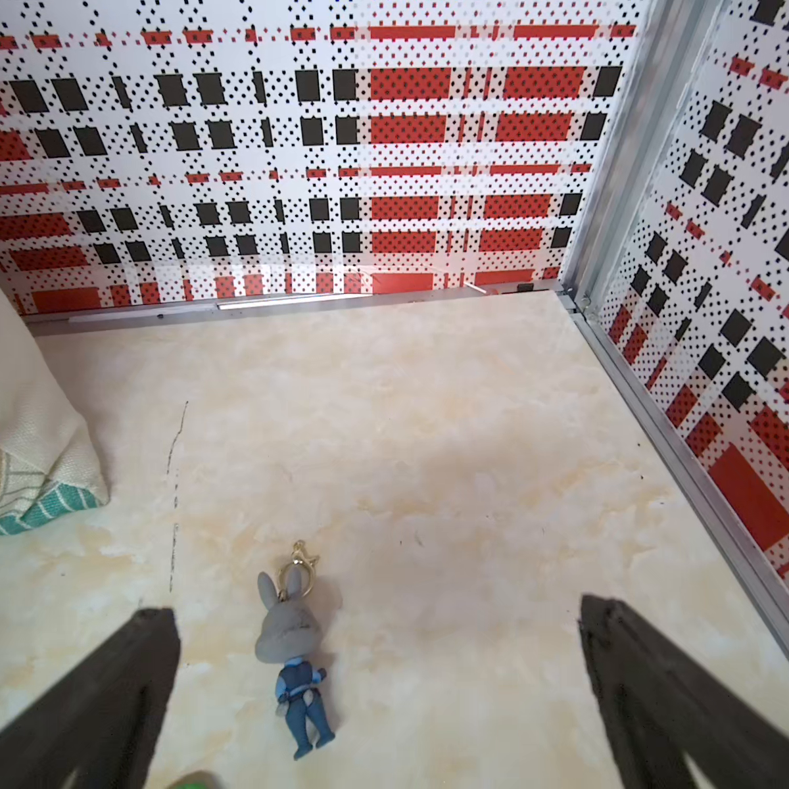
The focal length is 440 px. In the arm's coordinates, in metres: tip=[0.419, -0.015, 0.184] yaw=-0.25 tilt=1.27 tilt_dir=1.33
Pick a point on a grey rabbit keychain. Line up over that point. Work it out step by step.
Grey rabbit keychain: pixel (294, 656)
Going straight down, the gripper lands at: (382, 773)
Error right in the picture ≈ -0.047 m
Error up in the picture ≈ 0.042 m
Picture right, in the arm's axes = (cos(yaw), sin(yaw)) = (cos(-0.25), sin(-0.25)) = (0.969, -0.247)
Picture up, in the arm's axes = (-sin(yaw), cos(yaw)) = (0.247, 0.969)
Move = error right × picture right + error up × picture up = -0.047 × (0.969, -0.247) + 0.042 × (0.247, 0.969) = (-0.035, 0.052) m
Target = tip + move = (0.419, -0.015) + (-0.035, 0.052) = (0.384, 0.037) m
Length of the move = √((-0.035)² + 0.052²) = 0.063 m
Lined up before the move (within 0.02 m)? 0.063 ≥ 0.02, so no
